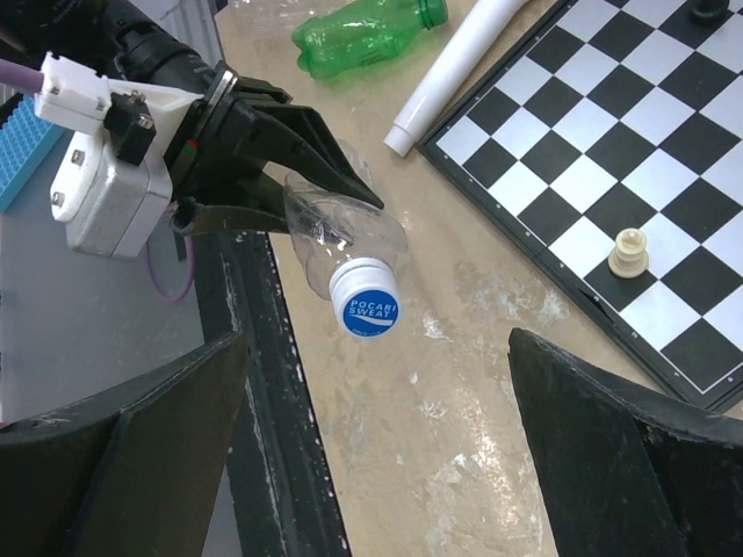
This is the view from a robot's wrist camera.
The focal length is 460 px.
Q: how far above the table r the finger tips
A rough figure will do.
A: 249 millimetres.
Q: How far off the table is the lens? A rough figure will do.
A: 384 millimetres.
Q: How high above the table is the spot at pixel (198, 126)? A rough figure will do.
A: 247 millimetres.
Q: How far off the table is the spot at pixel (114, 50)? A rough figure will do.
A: 264 millimetres.
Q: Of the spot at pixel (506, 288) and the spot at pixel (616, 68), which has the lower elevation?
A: The spot at pixel (506, 288).
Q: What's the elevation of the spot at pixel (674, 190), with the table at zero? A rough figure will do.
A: 24 millimetres.
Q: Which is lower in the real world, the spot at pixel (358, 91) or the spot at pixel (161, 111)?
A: The spot at pixel (358, 91).
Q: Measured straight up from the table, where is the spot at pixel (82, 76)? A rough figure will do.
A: 306 millimetres.
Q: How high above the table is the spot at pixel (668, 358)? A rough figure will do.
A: 22 millimetres.
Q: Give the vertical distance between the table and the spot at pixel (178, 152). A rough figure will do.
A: 247 millimetres.
